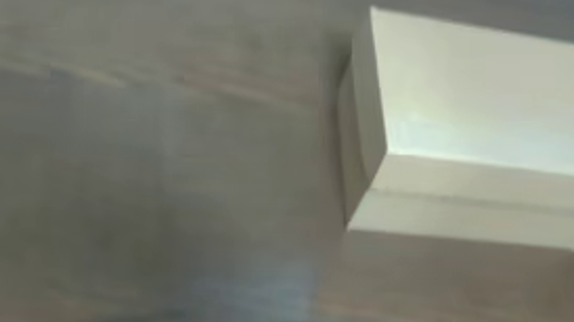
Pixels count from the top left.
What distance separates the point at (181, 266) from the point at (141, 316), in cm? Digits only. 4.3
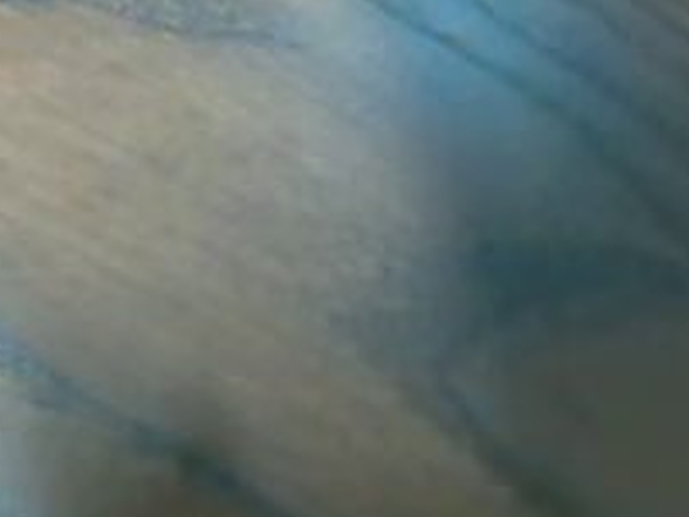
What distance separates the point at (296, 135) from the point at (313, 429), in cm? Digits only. 4.6
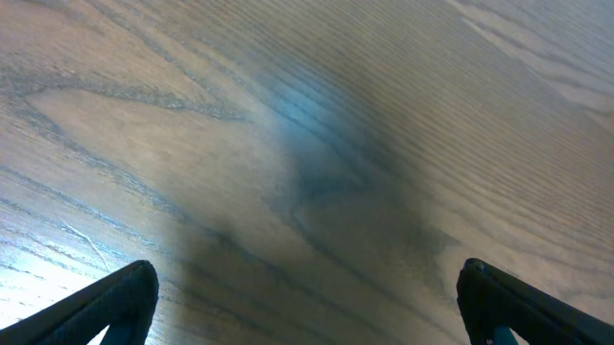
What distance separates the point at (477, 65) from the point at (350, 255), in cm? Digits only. 19.2
